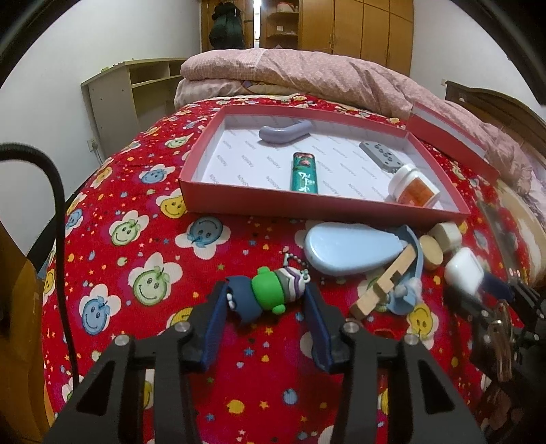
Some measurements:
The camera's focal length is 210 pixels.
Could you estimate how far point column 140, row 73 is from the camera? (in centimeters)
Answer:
96.3 centimetres
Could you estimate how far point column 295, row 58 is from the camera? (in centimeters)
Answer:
59.8 centimetres
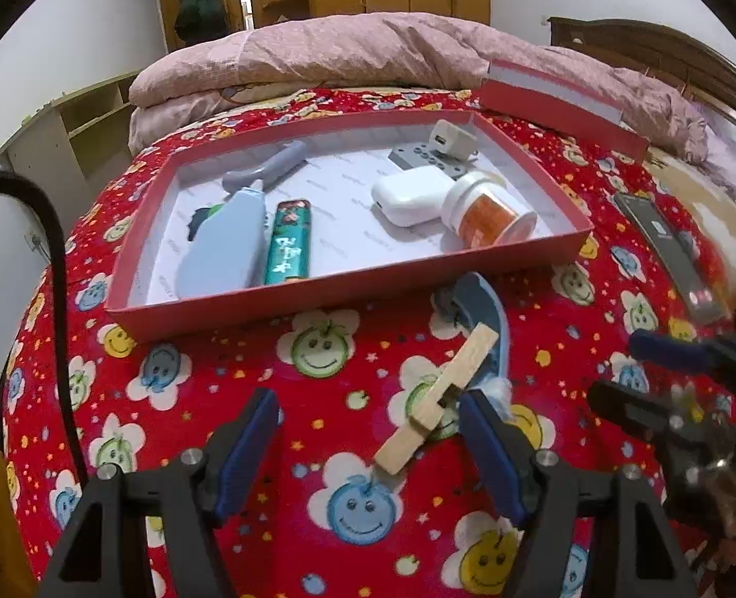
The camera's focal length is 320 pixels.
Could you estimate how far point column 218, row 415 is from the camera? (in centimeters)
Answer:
12.6 centimetres
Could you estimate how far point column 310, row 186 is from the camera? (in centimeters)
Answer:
22.3 centimetres
